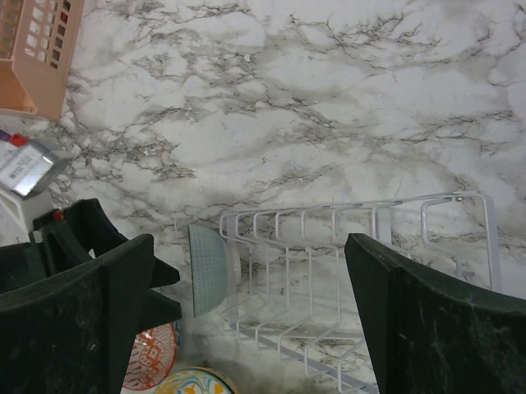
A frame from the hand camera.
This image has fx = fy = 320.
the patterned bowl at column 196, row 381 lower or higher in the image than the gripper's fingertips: lower
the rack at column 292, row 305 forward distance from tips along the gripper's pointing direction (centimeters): 7.9
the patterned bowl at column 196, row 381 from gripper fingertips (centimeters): 31.3
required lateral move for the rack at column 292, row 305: right
